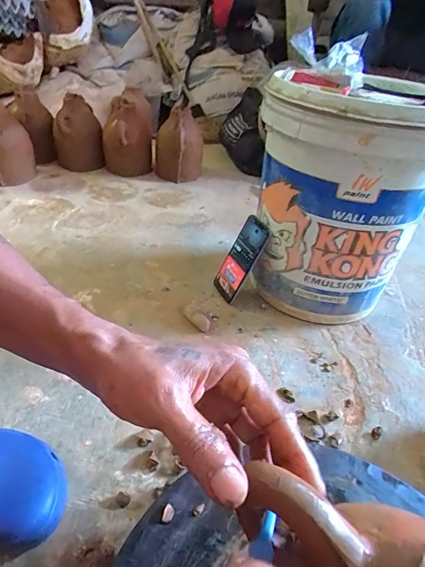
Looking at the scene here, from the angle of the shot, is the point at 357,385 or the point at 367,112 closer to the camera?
the point at 367,112

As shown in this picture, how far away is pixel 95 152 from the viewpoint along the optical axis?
3.554 ft

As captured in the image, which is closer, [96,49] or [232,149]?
[232,149]

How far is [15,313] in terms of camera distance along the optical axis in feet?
0.844

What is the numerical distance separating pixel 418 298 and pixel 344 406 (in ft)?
1.185

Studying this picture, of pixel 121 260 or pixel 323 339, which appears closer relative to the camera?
pixel 323 339

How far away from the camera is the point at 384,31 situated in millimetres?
1016

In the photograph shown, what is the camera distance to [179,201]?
3.304 ft

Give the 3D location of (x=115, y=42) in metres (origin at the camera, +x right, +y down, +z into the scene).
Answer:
(-0.435, -1.079, 1.625)

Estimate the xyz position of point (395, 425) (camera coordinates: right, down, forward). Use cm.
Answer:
(26.0, 20.2, 51.6)

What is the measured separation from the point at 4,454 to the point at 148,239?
0.543 metres

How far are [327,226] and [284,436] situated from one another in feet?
1.351

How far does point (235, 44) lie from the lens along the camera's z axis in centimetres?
137.1

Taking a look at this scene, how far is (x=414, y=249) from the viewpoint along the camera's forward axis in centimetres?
90.9

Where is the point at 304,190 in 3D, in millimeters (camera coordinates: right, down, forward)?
(138, -140, 545)

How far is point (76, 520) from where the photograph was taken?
38.7cm

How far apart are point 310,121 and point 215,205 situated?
52.3 cm

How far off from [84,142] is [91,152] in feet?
0.110

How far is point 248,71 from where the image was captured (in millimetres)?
1387

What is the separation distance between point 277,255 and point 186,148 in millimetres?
626

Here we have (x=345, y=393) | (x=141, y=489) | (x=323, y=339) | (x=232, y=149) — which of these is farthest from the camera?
(x=232, y=149)

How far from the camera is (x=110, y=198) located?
98.6 centimetres

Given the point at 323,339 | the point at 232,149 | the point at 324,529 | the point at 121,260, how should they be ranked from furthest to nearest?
the point at 232,149 > the point at 121,260 > the point at 323,339 > the point at 324,529
